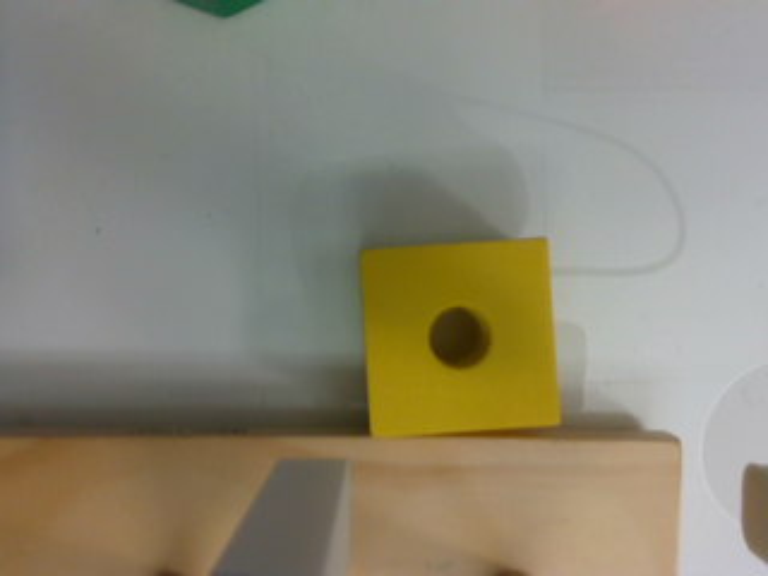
### Does the block at (459, 330) measure wider than 20mm across?
Yes

### How far away does the block at (459, 330) sit from the point where this was shot?
215mm

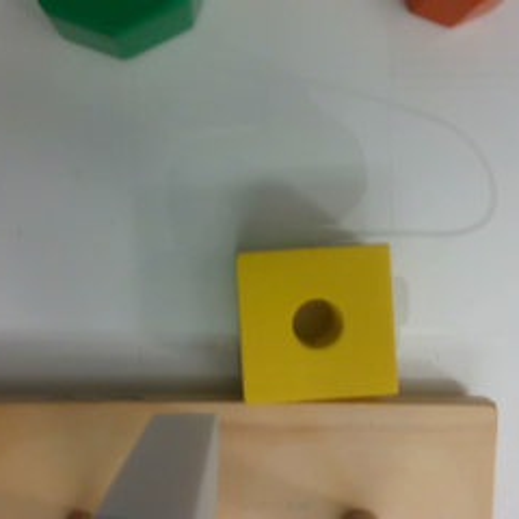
### How far away does the block at (314, 305) sit from the point where this was shot?
234mm

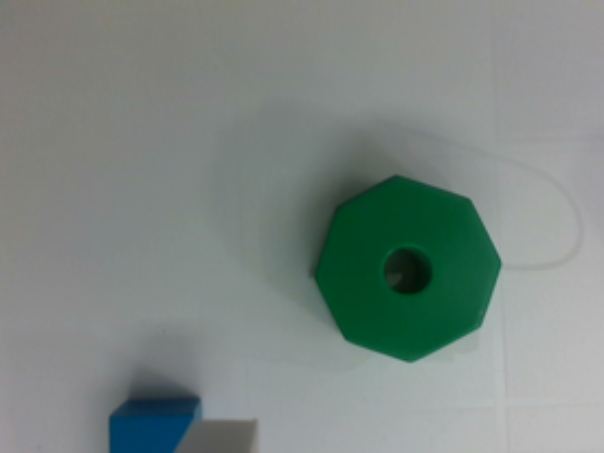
### How far away does the blue block at (148, 427) sit from the point where this was shot?
232mm

